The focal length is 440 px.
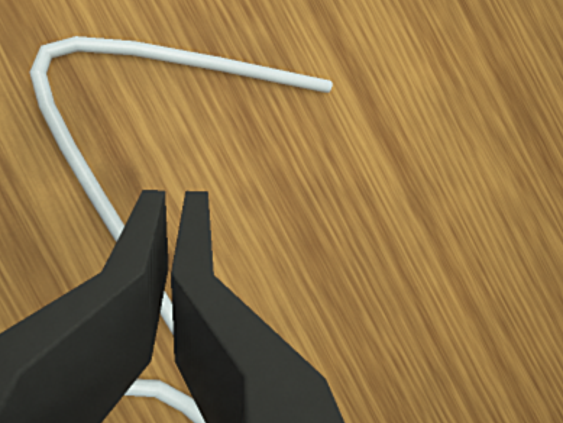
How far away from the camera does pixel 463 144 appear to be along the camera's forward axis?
0.916 ft

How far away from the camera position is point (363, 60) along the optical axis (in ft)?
0.83

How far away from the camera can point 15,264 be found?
0.18 meters

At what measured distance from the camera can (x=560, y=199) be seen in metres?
0.31

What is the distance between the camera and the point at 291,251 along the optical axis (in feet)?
0.76

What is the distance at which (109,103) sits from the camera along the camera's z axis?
0.648 feet

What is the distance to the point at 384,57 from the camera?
260mm

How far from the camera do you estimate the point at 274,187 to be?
0.23 meters
